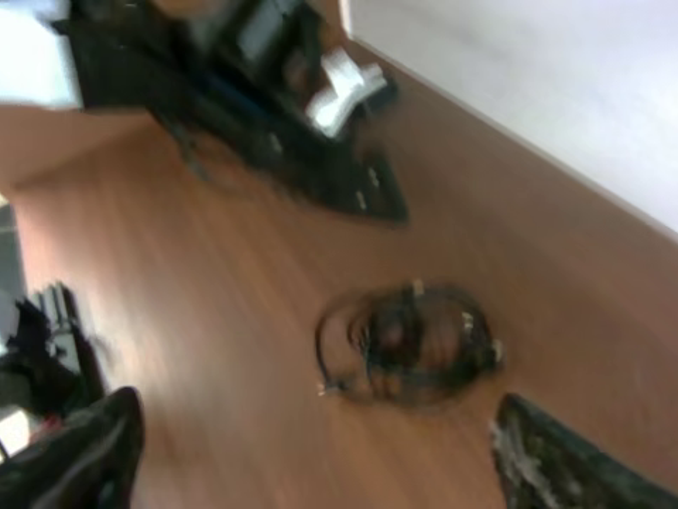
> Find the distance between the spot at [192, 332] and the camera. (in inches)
In camera coordinates, the spot at [192, 332] has a depth of 24.2 in.
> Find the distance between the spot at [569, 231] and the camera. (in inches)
In camera coordinates, the spot at [569, 231] has a depth of 25.3 in.
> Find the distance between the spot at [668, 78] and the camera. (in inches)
In camera coordinates, the spot at [668, 78] has a depth of 20.7 in.
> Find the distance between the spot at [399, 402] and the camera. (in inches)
In camera coordinates, the spot at [399, 402] has a depth of 20.5 in.
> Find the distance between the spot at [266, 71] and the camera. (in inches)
In camera coordinates, the spot at [266, 71] has a depth of 12.3 in.
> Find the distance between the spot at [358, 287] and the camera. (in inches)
In camera coordinates, the spot at [358, 287] has a depth of 24.7 in.
